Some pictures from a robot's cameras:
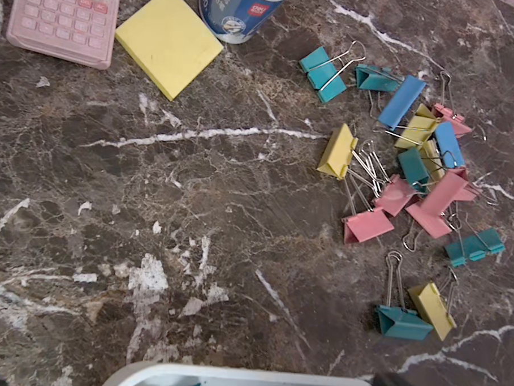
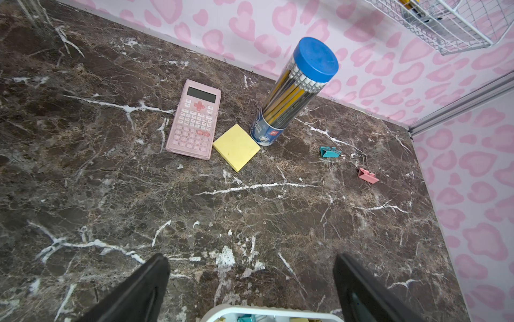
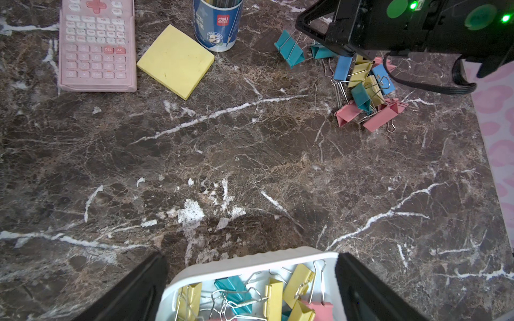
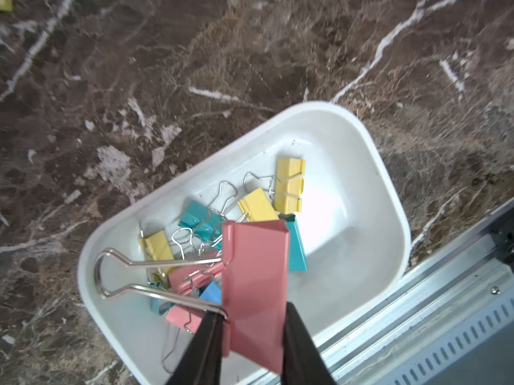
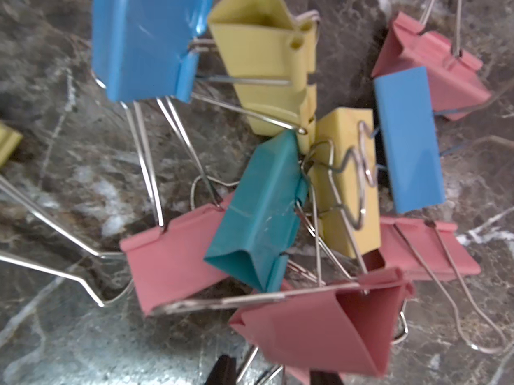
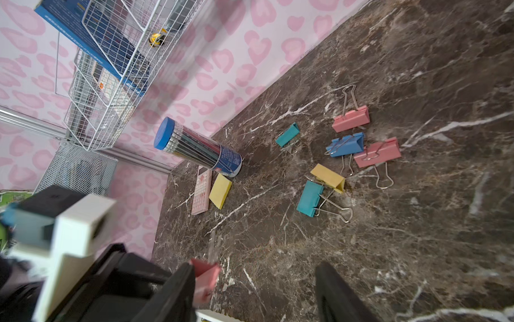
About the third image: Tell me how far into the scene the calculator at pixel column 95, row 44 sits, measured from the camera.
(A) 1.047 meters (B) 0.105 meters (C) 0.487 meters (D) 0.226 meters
D
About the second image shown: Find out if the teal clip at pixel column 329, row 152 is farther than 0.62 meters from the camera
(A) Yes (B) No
B
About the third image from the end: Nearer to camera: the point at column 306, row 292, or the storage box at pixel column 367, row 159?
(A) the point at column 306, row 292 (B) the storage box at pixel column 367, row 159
B
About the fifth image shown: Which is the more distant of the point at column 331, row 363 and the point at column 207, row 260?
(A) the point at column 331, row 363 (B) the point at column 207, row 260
B
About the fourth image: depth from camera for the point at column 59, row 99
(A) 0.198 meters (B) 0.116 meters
A
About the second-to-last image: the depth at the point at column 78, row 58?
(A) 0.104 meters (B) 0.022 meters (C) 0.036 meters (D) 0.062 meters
A
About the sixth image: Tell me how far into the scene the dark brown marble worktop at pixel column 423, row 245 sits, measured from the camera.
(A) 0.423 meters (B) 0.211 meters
B
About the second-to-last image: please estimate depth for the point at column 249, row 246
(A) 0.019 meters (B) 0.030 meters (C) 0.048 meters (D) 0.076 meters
D
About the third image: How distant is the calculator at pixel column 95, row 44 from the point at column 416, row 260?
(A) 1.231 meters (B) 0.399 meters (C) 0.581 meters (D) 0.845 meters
C
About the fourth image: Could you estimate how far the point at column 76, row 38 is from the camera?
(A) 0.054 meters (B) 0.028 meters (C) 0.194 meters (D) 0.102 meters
C
